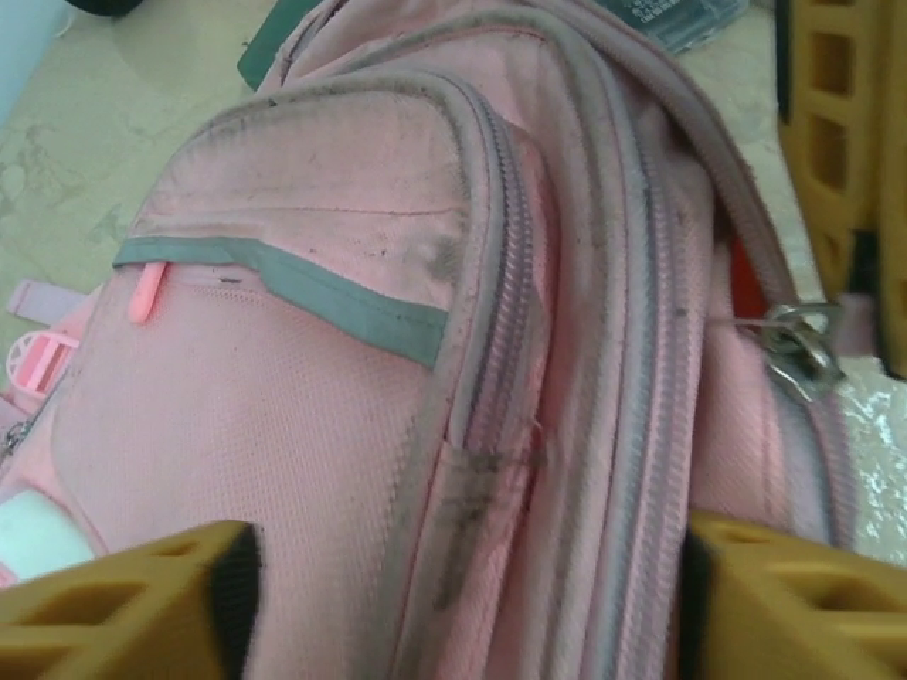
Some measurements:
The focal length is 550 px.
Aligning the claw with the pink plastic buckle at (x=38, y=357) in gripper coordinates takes 19 centimeters left and 5 centimeters down.
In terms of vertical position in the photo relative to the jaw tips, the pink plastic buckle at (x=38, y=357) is further up.
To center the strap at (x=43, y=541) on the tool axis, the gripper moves 15 centimeters left and 8 centimeters down.
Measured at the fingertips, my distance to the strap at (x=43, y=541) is 19 centimeters.
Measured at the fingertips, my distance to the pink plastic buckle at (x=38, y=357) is 25 centimeters.
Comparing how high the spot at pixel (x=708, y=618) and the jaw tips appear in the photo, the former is lower.
